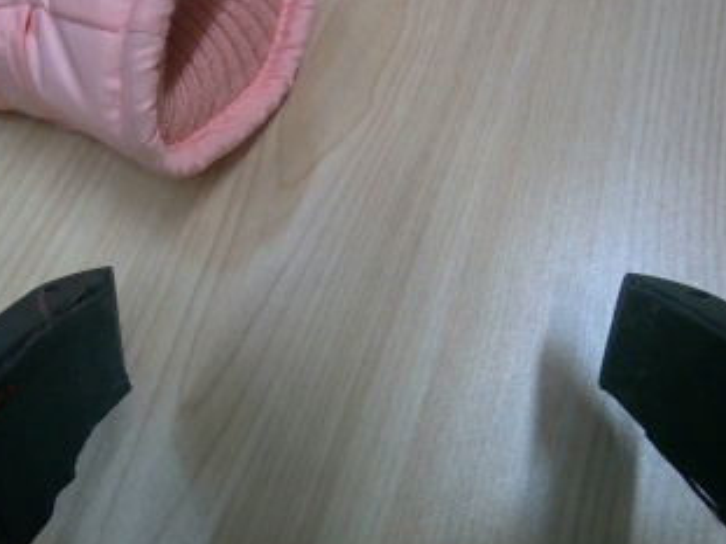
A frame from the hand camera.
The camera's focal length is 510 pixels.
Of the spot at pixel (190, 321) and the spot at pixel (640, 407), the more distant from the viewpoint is the spot at pixel (190, 321).
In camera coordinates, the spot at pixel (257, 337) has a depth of 11.3 centimetres.
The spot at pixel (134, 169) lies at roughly 13.4 centimetres from the camera.
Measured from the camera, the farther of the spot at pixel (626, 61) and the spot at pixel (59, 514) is the spot at pixel (626, 61).
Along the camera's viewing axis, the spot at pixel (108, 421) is 10.6 centimetres out.
